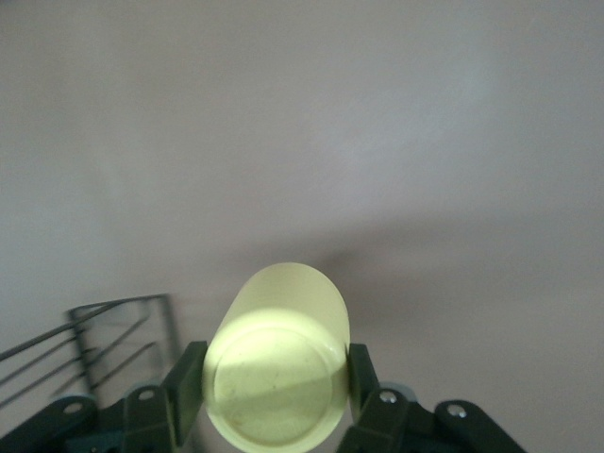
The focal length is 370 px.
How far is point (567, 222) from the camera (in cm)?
34.3
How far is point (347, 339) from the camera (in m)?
0.155
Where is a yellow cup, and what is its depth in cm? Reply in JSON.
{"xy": [276, 375], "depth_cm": 13.3}
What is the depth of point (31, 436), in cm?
9.5
